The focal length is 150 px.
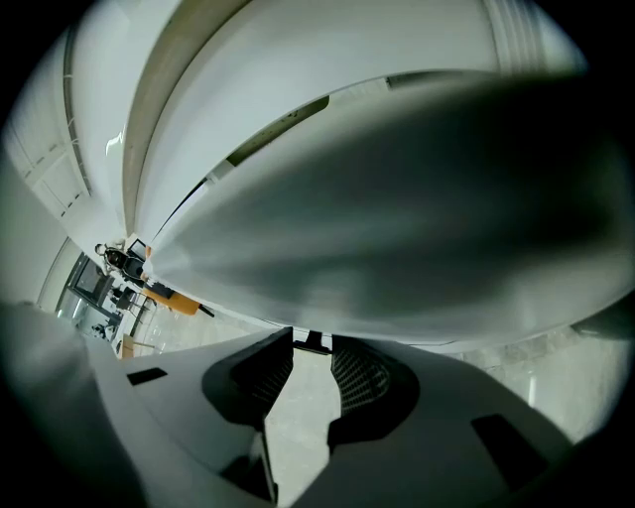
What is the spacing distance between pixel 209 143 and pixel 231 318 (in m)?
1.071

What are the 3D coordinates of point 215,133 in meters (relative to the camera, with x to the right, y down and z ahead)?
(-0.088, -0.108, 0.095)

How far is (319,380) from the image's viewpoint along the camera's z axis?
50.4 centimetres

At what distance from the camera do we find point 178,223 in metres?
0.223

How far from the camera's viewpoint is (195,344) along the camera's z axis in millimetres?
896

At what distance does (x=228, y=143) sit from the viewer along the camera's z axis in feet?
0.339

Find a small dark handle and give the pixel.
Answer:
[311, 342]

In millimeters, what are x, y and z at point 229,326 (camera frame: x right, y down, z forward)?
(-574, 471, 868)

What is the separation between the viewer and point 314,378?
1.695 ft

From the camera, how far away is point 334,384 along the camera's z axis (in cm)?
47.6

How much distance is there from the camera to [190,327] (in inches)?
40.87

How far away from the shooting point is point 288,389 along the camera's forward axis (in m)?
0.520

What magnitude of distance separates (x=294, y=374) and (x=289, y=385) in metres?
0.056
